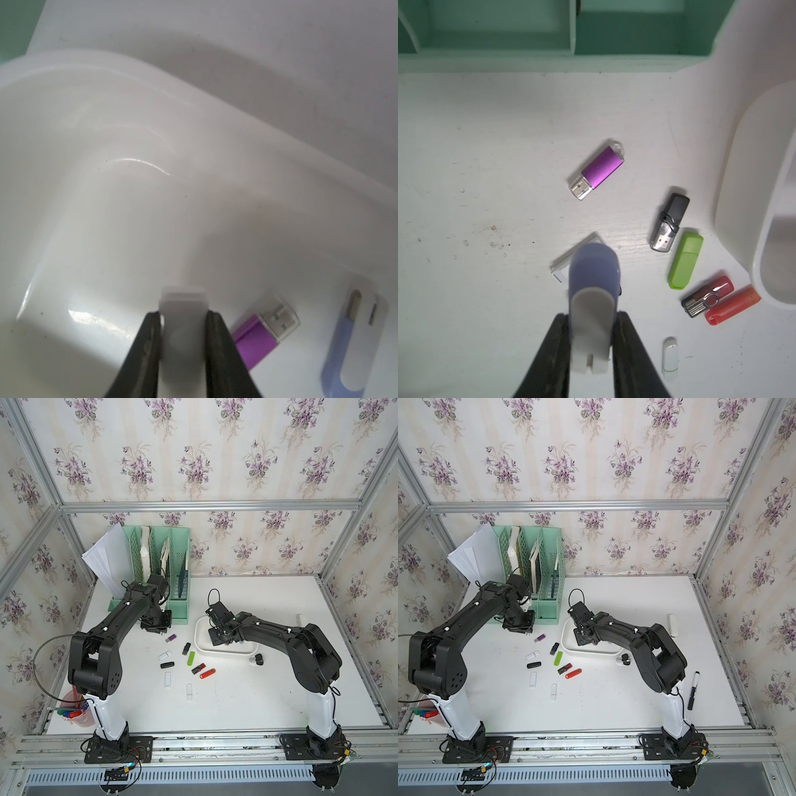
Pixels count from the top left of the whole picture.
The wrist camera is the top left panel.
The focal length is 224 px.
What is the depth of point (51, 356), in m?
0.120
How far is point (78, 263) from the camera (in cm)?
12.0
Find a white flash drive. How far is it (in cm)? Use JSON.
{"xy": [181, 299], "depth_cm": 8.8}
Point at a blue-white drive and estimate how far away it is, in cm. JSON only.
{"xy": [354, 345], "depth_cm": 12.5}
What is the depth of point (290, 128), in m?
0.127
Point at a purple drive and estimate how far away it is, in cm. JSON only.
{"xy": [253, 337], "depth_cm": 11.8}
